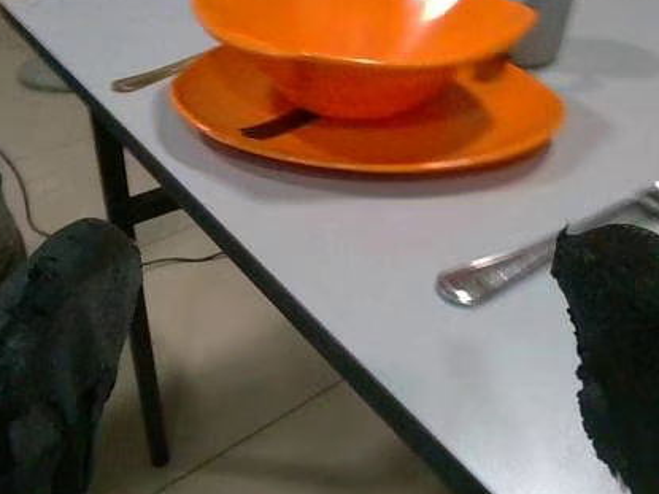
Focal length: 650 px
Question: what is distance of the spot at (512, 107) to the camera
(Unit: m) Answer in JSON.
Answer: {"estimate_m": 0.404}

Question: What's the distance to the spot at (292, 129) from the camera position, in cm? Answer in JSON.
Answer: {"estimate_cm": 38.2}

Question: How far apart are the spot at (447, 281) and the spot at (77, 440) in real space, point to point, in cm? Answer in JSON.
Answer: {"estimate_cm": 22.4}

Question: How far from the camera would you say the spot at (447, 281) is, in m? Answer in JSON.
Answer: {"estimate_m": 0.285}

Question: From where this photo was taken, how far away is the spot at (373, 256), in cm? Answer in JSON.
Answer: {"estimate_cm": 30.0}

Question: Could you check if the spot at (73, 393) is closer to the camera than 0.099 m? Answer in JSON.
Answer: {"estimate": true}

